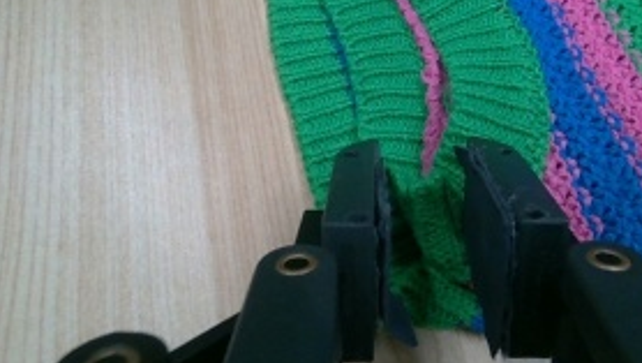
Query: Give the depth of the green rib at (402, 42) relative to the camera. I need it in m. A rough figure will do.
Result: It's roughly 0.13 meters from the lens.
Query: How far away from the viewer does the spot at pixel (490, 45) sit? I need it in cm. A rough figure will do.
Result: 11 centimeters from the camera.
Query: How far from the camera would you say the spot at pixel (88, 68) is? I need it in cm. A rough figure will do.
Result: It's about 14 centimeters away.
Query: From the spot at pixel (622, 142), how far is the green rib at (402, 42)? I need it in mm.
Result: About 62 millimeters, straight-line.
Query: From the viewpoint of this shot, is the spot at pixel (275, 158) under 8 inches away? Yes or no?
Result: Yes.
